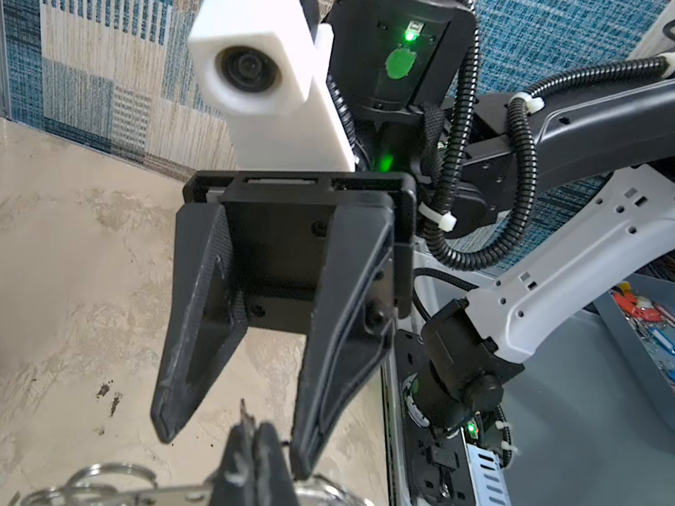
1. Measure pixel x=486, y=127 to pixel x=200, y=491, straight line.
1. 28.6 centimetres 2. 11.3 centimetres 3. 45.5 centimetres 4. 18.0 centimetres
1
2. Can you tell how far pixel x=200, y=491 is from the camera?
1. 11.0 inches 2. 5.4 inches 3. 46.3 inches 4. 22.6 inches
1
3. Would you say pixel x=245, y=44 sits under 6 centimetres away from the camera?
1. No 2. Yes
1
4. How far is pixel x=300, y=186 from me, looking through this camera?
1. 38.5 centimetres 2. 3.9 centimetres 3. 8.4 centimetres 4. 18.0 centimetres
4
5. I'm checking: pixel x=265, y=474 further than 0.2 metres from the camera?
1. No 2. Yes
1
